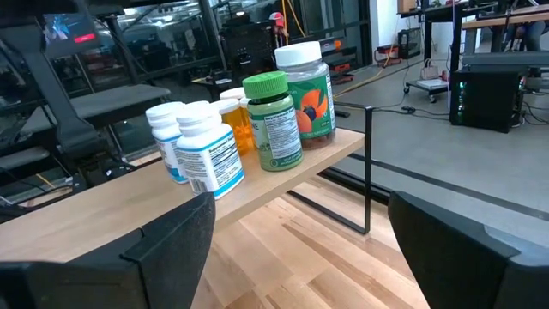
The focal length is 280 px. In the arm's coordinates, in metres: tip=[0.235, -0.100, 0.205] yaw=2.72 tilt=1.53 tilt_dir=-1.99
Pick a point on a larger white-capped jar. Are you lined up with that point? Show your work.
Larger white-capped jar: at (306, 93)
Going straight down, the gripper lands: below the image
Gap right in the image ≈ 0.018 m
Gap up in the image ≈ 0.211 m
Image right, in the arm's axes = (cos(yaw), sin(yaw)) = (cos(2.72), sin(2.72)) = (-0.912, 0.409)
Image up, in the arm's axes = (-sin(yaw), cos(yaw)) = (-0.409, -0.912)
Move = gap right × image right + gap up × image up = 0.018 × (-0.912, 0.409) + 0.211 × (-0.409, -0.912) = (-0.103, -0.185) m
Target = tip + move = (0.235, -0.100) + (-0.103, -0.185) = (0.132, -0.285) m
Distance to move = √((-0.103)² + (-0.185)²) = 0.212 m
Lined up (within 0.02 m)? 0.212 ≥ 0.02, so no
